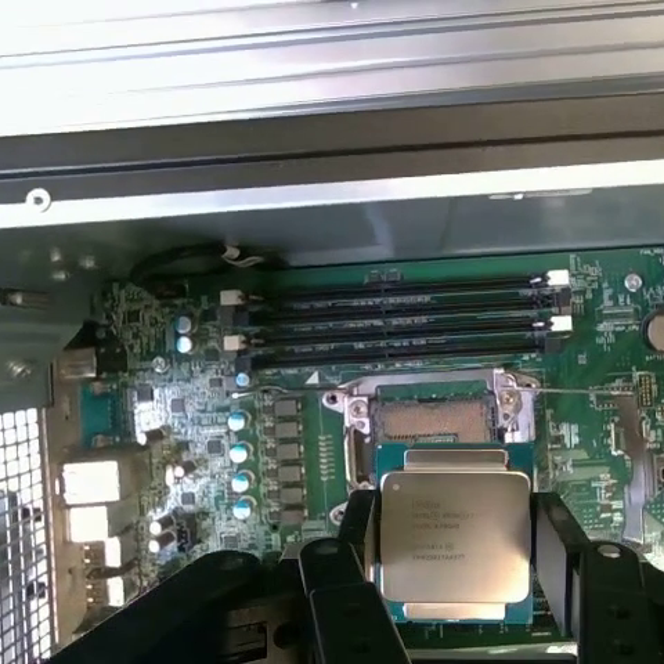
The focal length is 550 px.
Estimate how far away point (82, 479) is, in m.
0.232
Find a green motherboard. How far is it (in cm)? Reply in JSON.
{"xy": [613, 345], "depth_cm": 26.1}
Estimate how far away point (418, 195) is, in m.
0.110
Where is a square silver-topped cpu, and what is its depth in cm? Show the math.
Position in the image: (457, 526)
Edge pixels: (455, 469), (455, 602)
Size in pixels = 602 - 469 = 133 px
Actual size: about 3.3 cm
Depth = focal length * actual size / size in pixels = 550 * 3.3 / 133 = 13.6 cm
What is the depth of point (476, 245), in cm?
24.4
